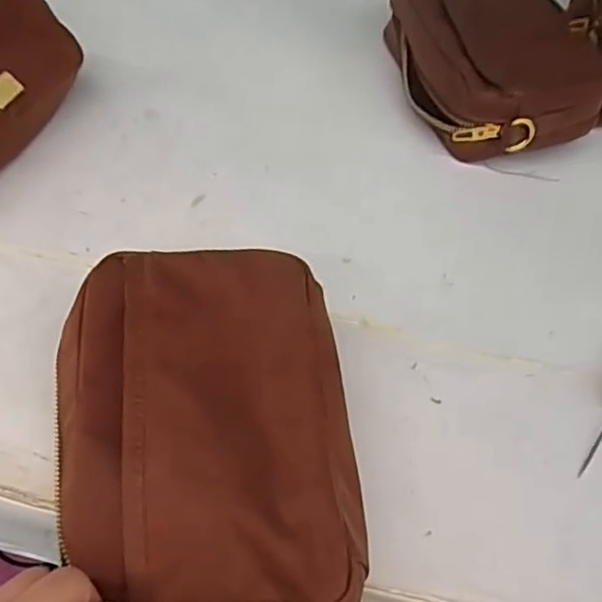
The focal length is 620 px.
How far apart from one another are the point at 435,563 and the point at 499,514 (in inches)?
1.85

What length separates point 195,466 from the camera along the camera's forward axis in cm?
24.9

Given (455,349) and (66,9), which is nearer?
(455,349)

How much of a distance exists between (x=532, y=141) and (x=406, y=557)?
1.046 ft

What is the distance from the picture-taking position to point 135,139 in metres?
0.48

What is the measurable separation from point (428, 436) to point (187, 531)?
15.6 centimetres

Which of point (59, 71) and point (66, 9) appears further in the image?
point (66, 9)

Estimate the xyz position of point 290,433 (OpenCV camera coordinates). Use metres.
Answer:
(-0.005, 0.059, 0.267)

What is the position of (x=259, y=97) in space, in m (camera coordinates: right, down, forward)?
(-0.037, -0.170, 0.544)

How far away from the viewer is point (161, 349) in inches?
11.12

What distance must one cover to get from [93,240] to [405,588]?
0.28 m

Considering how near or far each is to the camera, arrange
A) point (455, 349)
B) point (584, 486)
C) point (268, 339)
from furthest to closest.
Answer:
point (455, 349) → point (584, 486) → point (268, 339)

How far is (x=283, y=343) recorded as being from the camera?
0.974 ft

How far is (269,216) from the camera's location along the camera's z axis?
17.25 inches

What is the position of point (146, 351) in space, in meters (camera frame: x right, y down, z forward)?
(-0.072, 0.023, 0.279)

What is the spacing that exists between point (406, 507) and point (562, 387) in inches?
4.84

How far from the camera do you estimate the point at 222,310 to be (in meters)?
0.30

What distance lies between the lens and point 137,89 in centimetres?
52.7

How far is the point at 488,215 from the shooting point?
46.3 centimetres

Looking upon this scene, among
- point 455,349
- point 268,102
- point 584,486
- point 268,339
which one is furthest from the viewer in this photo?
point 268,102

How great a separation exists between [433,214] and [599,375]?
0.511 feet

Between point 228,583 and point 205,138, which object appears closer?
point 228,583

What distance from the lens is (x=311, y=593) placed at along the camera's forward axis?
0.23m
